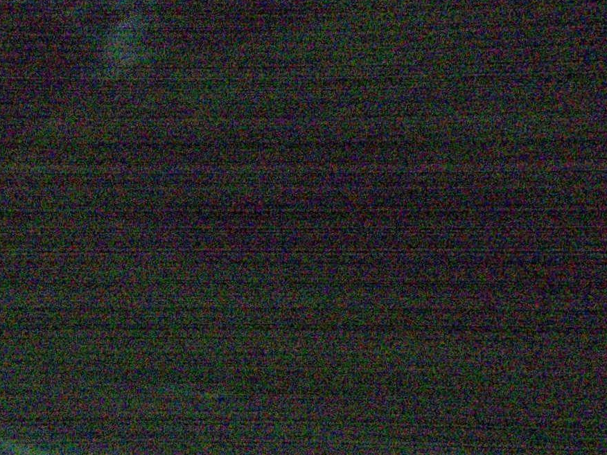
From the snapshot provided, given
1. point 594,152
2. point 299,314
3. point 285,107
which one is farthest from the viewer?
point 285,107

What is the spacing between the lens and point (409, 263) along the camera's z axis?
8.64 m

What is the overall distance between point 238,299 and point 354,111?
266cm

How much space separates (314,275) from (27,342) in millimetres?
3904

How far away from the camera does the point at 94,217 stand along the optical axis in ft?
34.4

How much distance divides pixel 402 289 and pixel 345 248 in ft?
3.47

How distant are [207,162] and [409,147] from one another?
9.94ft

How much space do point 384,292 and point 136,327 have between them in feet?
9.96

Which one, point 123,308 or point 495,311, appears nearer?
point 495,311

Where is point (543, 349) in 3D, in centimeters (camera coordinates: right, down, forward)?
(217, 110, 690)

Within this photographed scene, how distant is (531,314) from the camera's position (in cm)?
734

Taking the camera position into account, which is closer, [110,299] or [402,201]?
[402,201]

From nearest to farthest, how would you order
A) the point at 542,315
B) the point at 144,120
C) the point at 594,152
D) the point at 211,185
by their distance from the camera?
the point at 594,152, the point at 542,315, the point at 211,185, the point at 144,120

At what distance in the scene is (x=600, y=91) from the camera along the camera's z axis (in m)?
6.37

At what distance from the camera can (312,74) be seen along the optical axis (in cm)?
753

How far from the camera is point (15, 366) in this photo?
7845 mm

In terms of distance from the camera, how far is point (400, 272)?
8479mm

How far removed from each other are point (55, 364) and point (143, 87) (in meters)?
6.63

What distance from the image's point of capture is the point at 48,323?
8.94 meters

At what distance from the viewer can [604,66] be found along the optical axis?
22.0 ft

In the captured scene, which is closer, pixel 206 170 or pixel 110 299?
pixel 110 299

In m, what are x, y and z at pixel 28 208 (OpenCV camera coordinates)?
(-5.13, -0.36, 12.07)

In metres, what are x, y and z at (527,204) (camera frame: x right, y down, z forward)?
(1.99, -0.20, 6.78)
